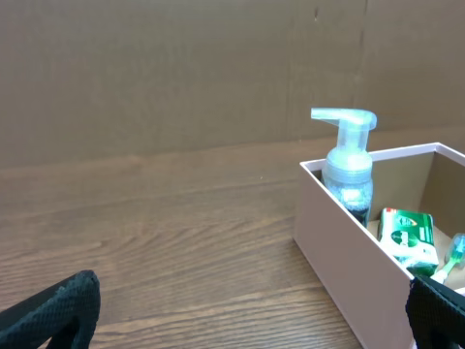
1. Is my end effector aligned on the bottle @ [346, 173] inside 4 cm? Answer in JSON.
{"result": false}
2. Q: how far are the fingertips from the green toothbrush @ [455, 258]? I need it in centimeters. Answer in JSON.
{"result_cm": 32.3}
3. Camera distance of the bottle @ [346, 173]? I need it in centimeters. Answer in JSON.
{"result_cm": 27.9}
4. how far in front of the tool tip is the green packet @ [406, 227], along the approach
I need it in centimeters. Answer in JSON.
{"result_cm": 22.1}
5. left or right for the green packet @ [406, 227]
Answer in JSON.
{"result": "right"}
